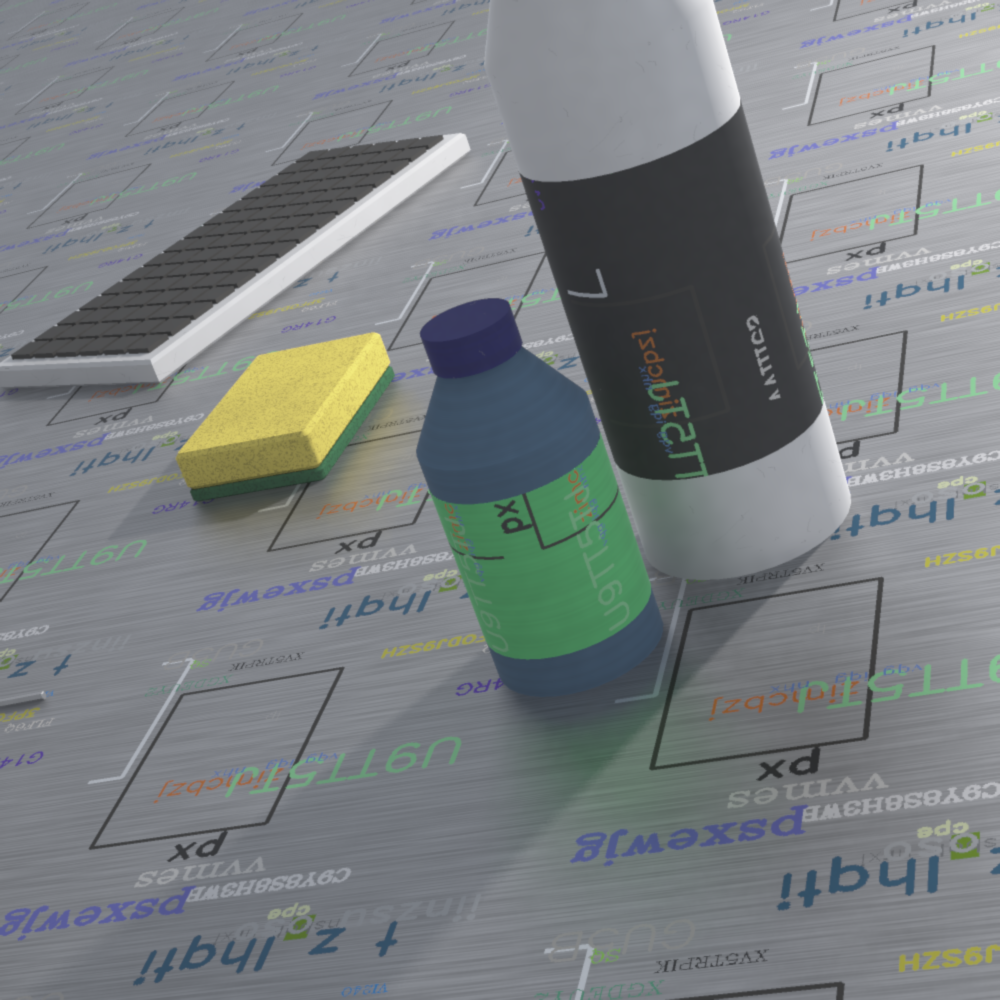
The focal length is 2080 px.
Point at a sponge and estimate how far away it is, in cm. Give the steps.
Location: (286, 418)
Edge pixels: (190, 437), (377, 400)
Size in pixels = √((377 - 190)² + (437 - 400)²) = 191 px
True size ≈ 8.8 cm
Distance from the camera = focal length · true size / size in pixels = 2080 · 8.8 / 191 = 95.8 cm
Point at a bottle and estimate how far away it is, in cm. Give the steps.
Location: (531, 509)
Edge pixels: (461, 305), (592, 687)
Size in pixels = √((592 - 461)² + (687 - 305)²) = 404 px
True size ≈ 13.1 cm
Distance from the camera = focal length · true size / size in pixels = 2080 · 13.1 / 404 = 67.4 cm
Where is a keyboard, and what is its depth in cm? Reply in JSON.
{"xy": [229, 266], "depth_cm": 117.6}
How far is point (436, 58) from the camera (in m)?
1.54
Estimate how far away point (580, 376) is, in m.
0.92
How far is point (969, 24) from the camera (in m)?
1.20
